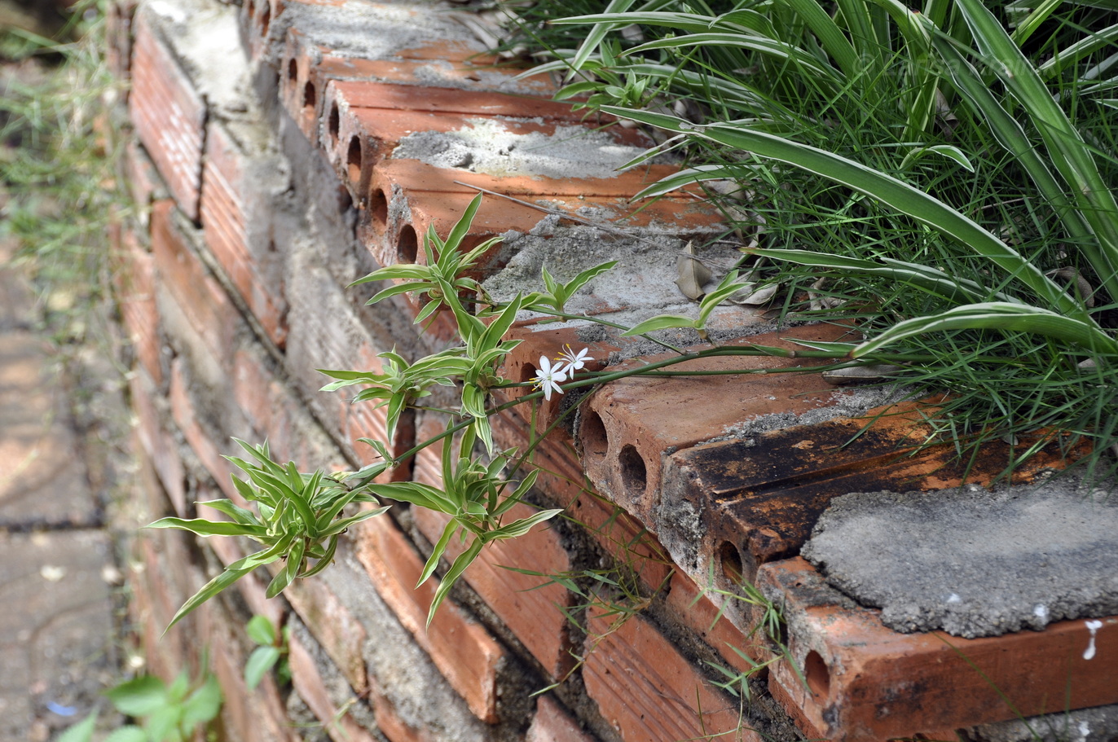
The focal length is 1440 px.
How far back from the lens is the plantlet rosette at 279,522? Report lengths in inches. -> 21.1
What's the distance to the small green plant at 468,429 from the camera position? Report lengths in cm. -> 57.0
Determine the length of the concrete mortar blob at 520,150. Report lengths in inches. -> 4.6
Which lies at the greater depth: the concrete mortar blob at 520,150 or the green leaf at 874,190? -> concrete mortar blob
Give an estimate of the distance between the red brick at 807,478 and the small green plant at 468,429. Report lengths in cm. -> 13.6
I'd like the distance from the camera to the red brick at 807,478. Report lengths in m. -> 0.523
